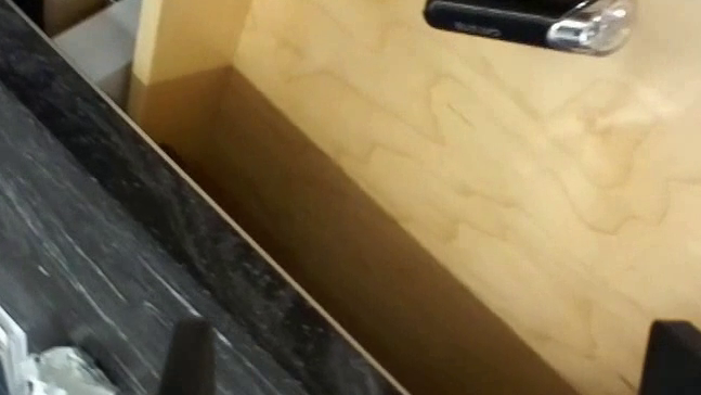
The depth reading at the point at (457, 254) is 50.0cm.
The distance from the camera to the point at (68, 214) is 45.5cm.
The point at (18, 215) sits 52.1cm from the camera.
